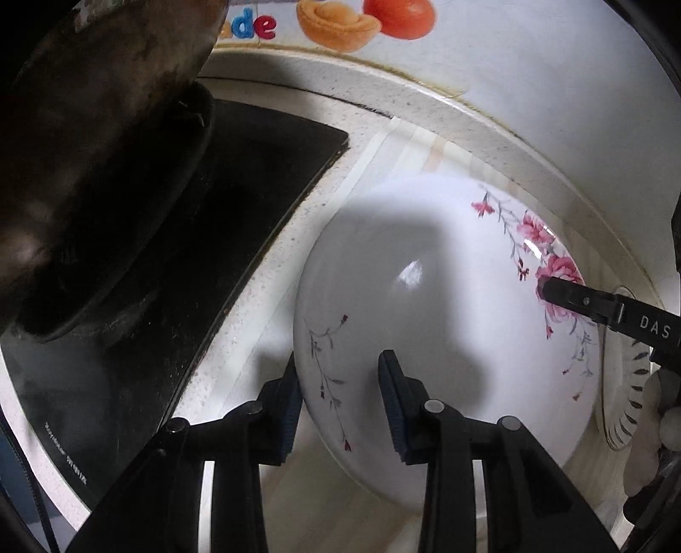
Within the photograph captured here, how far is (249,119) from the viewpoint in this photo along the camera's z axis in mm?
187

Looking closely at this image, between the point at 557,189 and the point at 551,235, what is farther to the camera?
the point at 557,189

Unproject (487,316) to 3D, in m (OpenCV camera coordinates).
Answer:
(0.099, 0.019, 0.159)

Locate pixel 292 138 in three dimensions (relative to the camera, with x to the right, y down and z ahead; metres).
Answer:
(-0.041, -0.123, 0.186)

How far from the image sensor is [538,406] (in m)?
0.128

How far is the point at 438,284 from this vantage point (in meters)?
0.167

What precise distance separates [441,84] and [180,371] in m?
0.326

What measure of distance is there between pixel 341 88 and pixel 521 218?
0.232 meters

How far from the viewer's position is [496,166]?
0.229 metres

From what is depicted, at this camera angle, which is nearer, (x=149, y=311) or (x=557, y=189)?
(x=149, y=311)

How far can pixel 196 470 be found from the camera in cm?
5.5

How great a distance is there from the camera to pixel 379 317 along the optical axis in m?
0.150

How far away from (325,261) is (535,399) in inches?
6.57

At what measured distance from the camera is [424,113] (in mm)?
222

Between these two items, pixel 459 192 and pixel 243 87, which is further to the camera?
pixel 243 87

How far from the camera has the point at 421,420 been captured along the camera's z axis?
0.239ft

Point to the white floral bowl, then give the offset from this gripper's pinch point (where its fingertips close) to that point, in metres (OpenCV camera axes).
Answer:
[426,298], offset (0.054, -0.029, 0.033)

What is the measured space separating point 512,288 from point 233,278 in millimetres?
191
